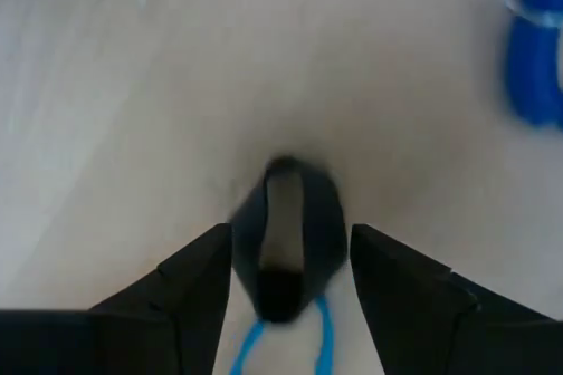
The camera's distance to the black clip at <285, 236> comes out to 10 cm.
